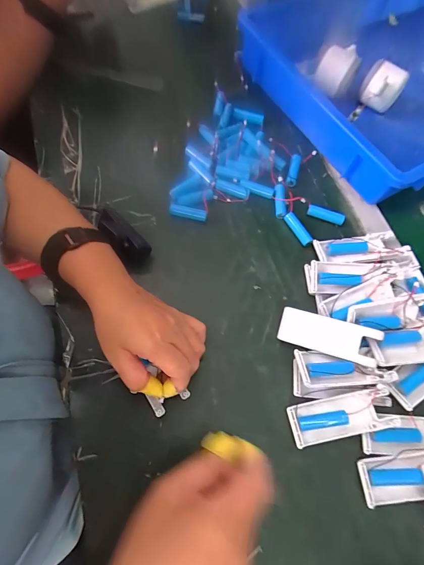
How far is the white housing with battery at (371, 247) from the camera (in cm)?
38.9
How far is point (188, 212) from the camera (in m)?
0.392
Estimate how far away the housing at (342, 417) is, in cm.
30.7
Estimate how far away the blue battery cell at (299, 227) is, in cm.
40.0
